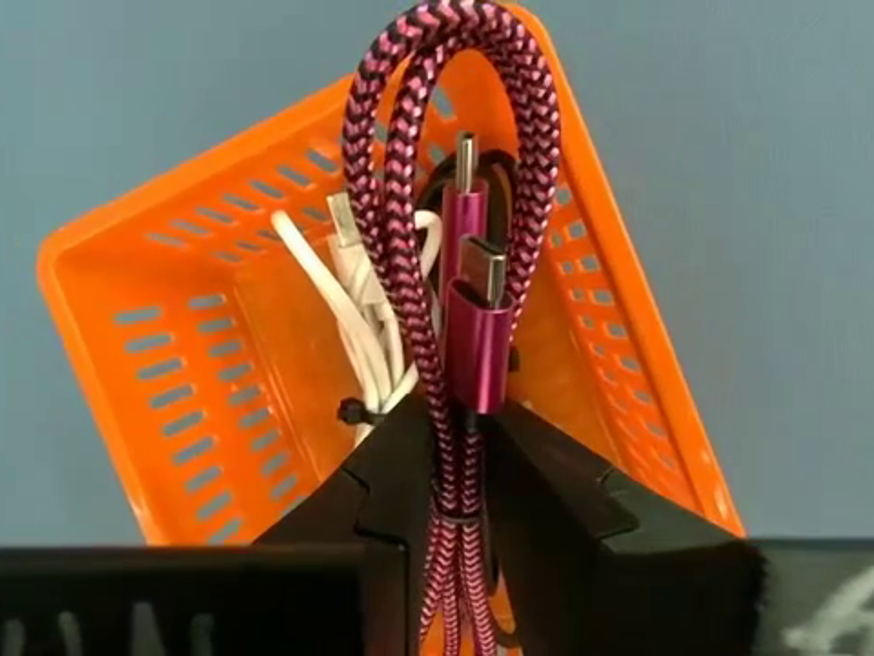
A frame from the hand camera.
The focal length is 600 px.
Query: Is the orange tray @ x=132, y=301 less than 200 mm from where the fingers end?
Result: yep
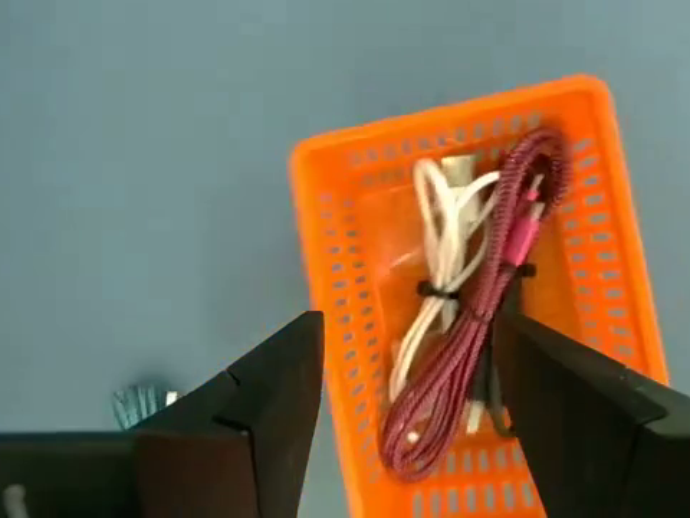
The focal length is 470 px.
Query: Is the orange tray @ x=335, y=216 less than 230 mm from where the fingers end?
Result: yep
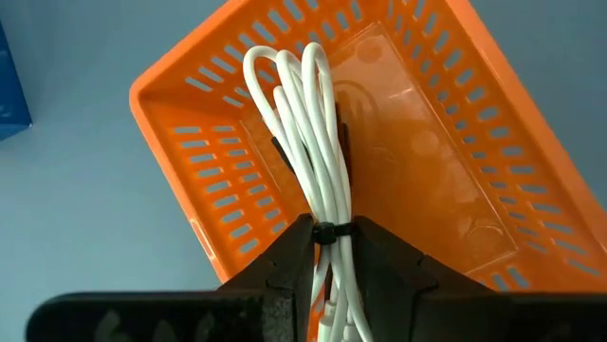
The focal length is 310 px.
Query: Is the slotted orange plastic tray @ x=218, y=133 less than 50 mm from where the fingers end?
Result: nope
